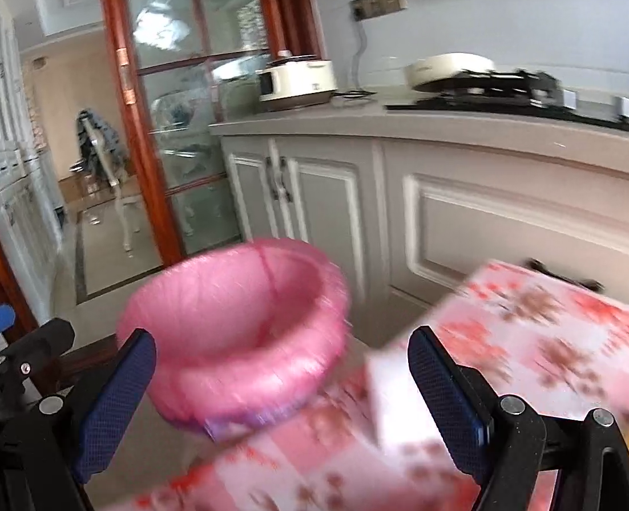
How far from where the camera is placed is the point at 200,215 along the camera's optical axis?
4.721 feet

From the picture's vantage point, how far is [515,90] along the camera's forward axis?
0.544 m

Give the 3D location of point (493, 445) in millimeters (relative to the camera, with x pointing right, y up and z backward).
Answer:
(44, -46, -68)

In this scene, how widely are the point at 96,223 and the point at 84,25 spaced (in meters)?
2.781

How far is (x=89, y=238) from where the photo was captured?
2886mm

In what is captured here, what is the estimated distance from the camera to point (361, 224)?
0.772 m

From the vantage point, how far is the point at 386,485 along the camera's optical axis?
22.4cm

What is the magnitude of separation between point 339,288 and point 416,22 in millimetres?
1082

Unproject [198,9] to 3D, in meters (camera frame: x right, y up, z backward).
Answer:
(-0.454, 1.010, -1.134)

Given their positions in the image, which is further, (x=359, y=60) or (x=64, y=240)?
(x=64, y=240)

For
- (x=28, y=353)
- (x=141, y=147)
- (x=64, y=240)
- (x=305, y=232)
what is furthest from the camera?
(x=64, y=240)

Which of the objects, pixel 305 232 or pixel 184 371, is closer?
pixel 184 371

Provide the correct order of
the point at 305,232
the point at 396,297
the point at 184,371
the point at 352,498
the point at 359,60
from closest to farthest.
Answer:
the point at 352,498 < the point at 184,371 < the point at 396,297 < the point at 305,232 < the point at 359,60

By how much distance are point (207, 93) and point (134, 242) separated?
5.645 feet

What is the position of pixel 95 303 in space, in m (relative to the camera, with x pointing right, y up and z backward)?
(-1.246, -0.291, -1.732)

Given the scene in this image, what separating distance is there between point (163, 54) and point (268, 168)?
28.07 inches

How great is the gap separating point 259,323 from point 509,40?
99.9 cm

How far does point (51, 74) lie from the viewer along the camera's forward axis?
3.632 metres

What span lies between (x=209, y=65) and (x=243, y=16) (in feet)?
0.955

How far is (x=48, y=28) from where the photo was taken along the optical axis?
2719 millimetres

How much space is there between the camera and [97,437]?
0.067m

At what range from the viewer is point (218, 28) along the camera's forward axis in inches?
48.09

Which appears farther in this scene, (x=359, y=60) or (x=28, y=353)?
(x=359, y=60)
